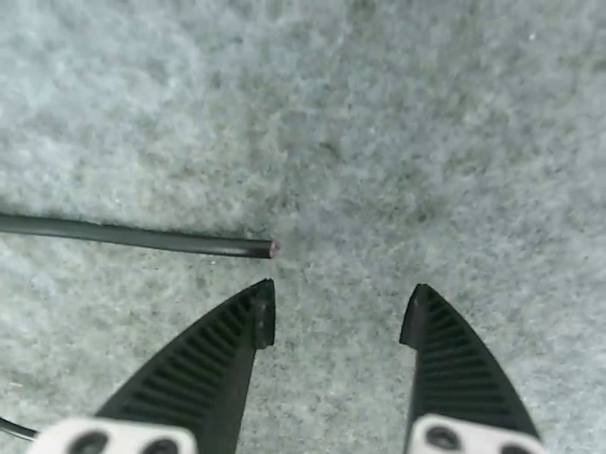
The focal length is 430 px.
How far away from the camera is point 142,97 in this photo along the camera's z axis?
4.25 inches

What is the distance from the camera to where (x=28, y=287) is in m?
0.130

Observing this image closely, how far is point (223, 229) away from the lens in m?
0.121

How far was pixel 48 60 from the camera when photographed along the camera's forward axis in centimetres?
10.5

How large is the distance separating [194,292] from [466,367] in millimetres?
79

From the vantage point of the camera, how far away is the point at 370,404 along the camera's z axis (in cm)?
14.5

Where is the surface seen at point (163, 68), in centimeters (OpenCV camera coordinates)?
(-3.7, -3.9, 10.5)

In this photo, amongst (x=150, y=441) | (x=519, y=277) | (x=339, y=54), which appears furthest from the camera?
(x=519, y=277)

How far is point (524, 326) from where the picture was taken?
13.2 centimetres

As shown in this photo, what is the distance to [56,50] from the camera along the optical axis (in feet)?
0.341

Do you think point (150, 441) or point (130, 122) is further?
point (130, 122)

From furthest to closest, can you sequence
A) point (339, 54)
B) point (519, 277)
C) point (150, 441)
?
1. point (519, 277)
2. point (339, 54)
3. point (150, 441)

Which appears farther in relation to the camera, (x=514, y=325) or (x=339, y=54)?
(x=514, y=325)

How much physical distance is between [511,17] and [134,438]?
11.7 cm

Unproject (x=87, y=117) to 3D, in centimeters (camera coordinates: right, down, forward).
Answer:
(-5.8, -2.8, 11.0)

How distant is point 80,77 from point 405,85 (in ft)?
0.264

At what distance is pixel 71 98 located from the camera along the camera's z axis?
0.355 feet

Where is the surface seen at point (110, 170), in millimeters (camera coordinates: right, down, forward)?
(-54, -15, 115)

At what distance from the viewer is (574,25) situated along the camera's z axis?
0.329 feet

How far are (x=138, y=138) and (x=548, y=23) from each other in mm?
104

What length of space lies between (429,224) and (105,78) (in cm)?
9.2

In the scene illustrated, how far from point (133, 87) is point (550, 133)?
10.6 cm

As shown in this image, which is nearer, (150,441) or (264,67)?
(150,441)
